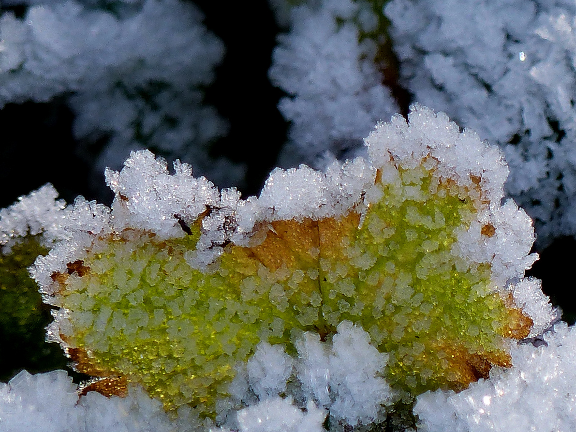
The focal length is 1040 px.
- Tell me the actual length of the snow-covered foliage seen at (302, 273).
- 3.7 cm
